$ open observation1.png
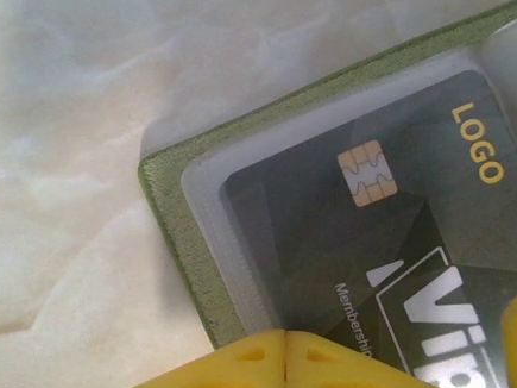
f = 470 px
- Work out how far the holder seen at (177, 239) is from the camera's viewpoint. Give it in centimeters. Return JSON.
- {"estimate_cm": 9.7}
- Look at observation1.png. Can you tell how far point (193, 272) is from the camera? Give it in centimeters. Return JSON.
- {"estimate_cm": 9.7}
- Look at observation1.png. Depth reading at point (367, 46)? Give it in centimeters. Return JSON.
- {"estimate_cm": 11.6}
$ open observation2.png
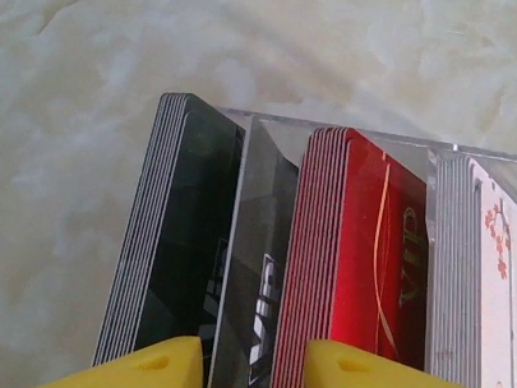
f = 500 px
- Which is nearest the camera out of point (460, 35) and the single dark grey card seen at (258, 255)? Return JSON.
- {"estimate": "single dark grey card seen at (258, 255)"}
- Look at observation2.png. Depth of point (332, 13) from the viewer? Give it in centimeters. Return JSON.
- {"estimate_cm": 22.3}
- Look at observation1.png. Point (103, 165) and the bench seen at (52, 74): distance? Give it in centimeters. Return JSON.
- {"estimate_cm": 2.2}
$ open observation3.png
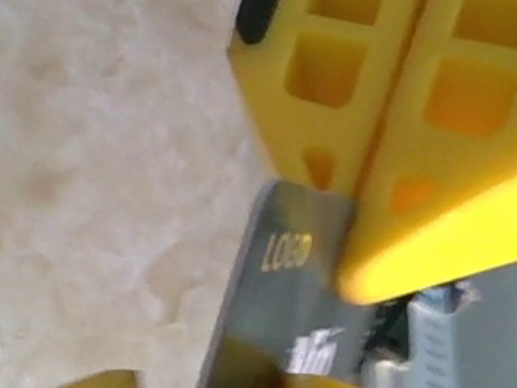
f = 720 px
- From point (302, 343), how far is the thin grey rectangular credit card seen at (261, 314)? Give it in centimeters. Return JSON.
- {"estimate_cm": 1.6}
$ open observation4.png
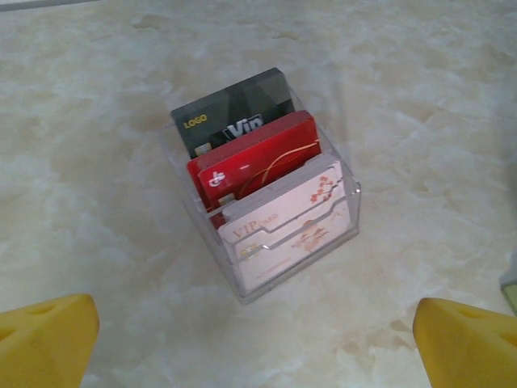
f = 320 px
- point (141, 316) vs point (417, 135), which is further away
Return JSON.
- {"estimate": "point (417, 135)"}
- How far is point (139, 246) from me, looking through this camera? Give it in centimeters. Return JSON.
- {"estimate_cm": 23.8}
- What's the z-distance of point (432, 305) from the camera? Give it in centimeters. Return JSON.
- {"estimate_cm": 8.6}
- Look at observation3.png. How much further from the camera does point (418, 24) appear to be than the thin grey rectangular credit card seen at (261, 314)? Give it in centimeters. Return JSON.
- {"estimate_cm": 2.2}
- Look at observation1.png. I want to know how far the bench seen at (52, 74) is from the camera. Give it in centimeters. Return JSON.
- {"estimate_cm": 9.9}
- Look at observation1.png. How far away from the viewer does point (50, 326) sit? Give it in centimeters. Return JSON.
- {"estimate_cm": 9.3}
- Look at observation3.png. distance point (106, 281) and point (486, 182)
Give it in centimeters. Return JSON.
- {"estimate_cm": 26.3}
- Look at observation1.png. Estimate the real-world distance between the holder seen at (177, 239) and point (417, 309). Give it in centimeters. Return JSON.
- {"estimate_cm": 4.9}
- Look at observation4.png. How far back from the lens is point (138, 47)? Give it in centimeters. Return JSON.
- {"estimate_cm": 34.3}
